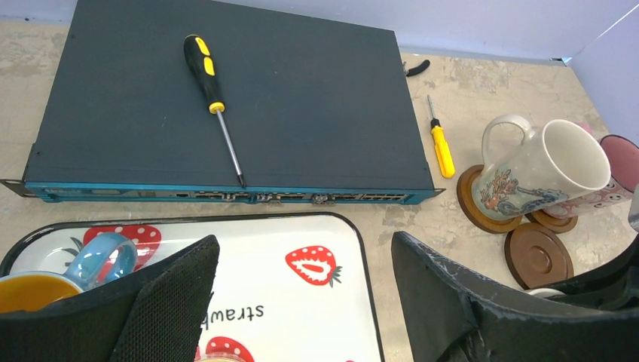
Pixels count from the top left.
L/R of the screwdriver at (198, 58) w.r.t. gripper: left
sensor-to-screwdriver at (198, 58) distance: 375mm
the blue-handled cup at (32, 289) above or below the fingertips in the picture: below
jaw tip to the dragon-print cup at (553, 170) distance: 330mm
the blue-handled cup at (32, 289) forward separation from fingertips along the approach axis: 14mm
